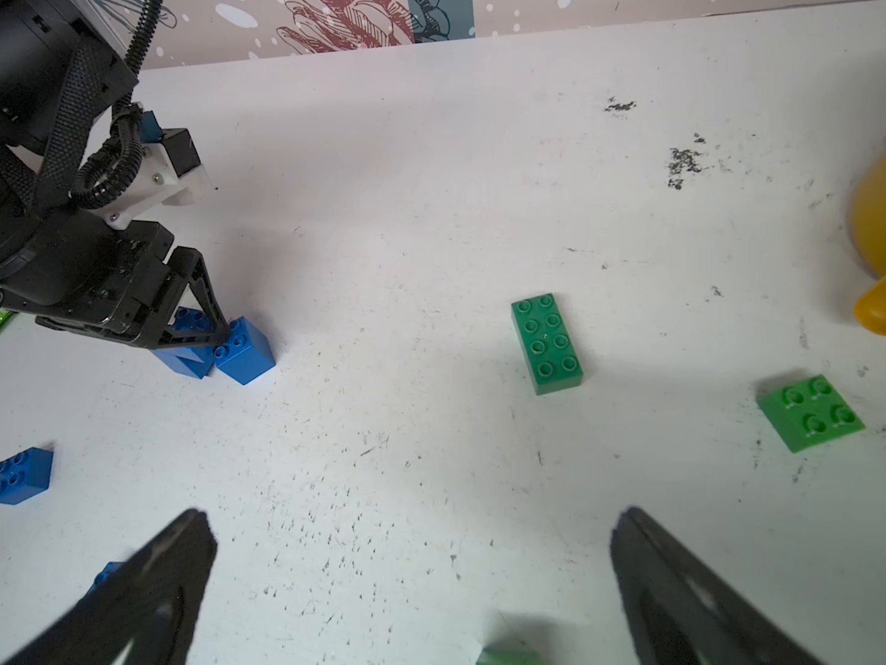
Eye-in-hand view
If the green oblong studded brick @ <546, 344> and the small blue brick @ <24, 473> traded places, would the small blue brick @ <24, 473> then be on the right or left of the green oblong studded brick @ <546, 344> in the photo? right
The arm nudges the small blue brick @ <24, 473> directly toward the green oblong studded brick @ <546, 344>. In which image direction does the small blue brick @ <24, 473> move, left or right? right
